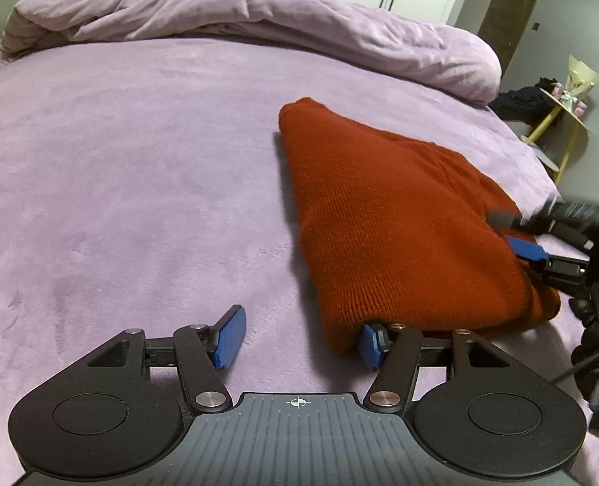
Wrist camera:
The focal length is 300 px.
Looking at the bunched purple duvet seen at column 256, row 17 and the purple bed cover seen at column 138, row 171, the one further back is the bunched purple duvet.
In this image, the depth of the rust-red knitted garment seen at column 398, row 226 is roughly 159 mm.
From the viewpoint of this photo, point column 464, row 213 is 177 mm away.
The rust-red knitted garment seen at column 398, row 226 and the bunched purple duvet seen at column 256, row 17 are 679 mm apart.
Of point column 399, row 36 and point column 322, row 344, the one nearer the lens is point column 322, row 344.
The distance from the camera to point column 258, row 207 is 226 mm.
